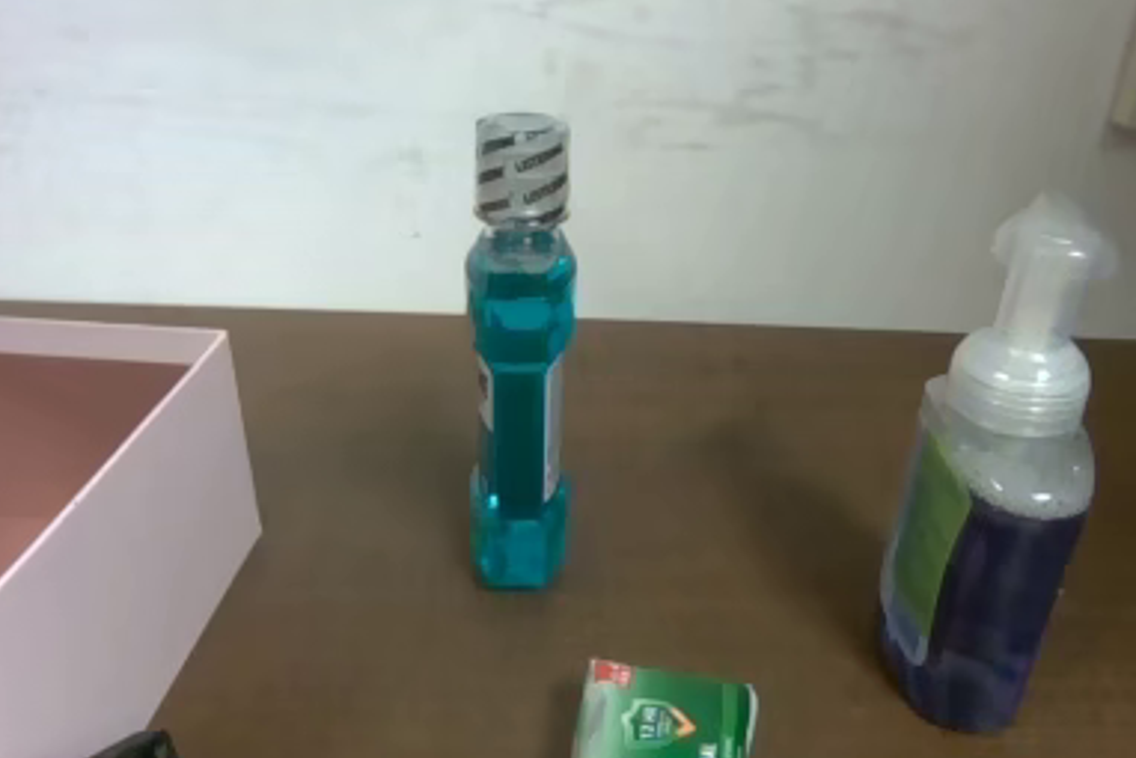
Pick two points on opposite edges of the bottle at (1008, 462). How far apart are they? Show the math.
Actual size ~ 5.4 cm
Edge pixels: (919, 441), (1092, 483)
Apparent size = sqrt((1092 - 919)**2 + (483 - 441)**2) = 178 px
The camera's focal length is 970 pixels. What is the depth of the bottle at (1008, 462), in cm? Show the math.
Depth = focal length * actual size / apparent size = 970 * 5.4 / 178 = 29.4 cm
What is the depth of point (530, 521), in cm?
37.1
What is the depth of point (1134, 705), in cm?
35.2
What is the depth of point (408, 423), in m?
0.50
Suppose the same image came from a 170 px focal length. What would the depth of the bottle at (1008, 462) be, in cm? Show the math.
Depth = focal length * actual size / apparent size = 170 * 5.4 / 178 = 5.2 cm
